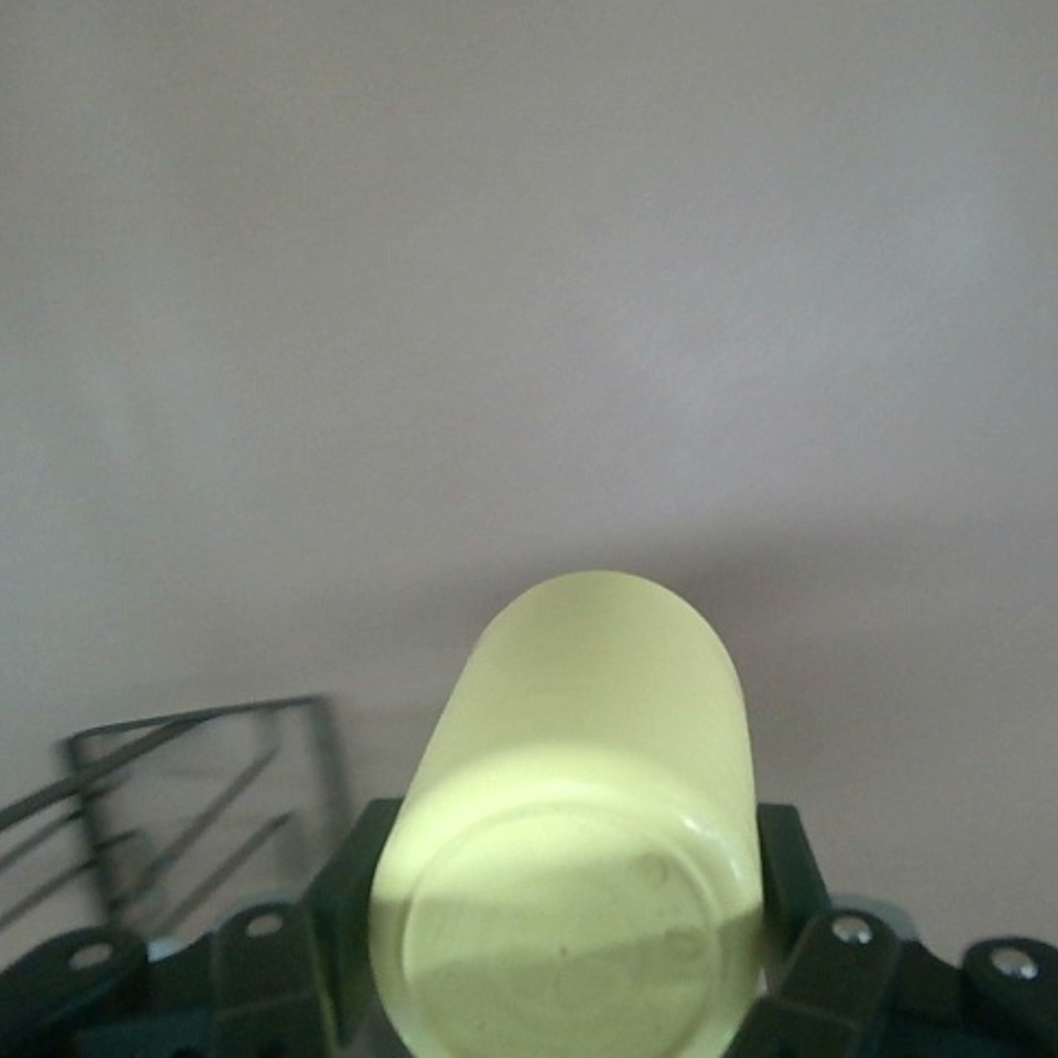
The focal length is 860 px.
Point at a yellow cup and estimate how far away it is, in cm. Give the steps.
Location: (567, 893)
Endpoints: (400, 815), (754, 815)
Apparent size = 754 − 400 = 354 px
Physical size ≈ 5.3 cm
Distance from the camera = focal length × physical size ÷ apparent size = 860 × 5.3 ÷ 354 = 12.9 cm
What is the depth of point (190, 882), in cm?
41.8
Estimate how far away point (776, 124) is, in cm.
36.8
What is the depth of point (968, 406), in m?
0.37
